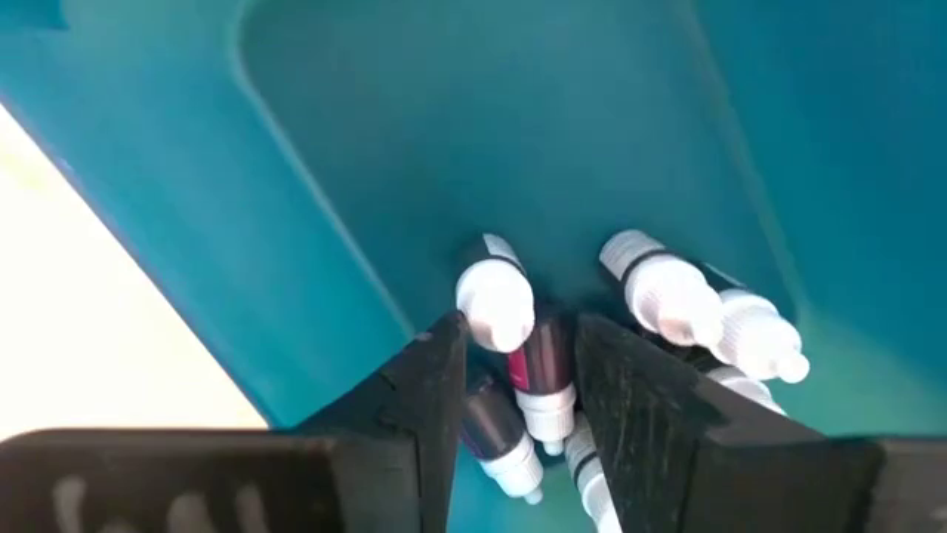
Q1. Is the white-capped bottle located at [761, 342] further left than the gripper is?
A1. no

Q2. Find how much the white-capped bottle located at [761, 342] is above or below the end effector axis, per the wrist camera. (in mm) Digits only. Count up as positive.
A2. +5

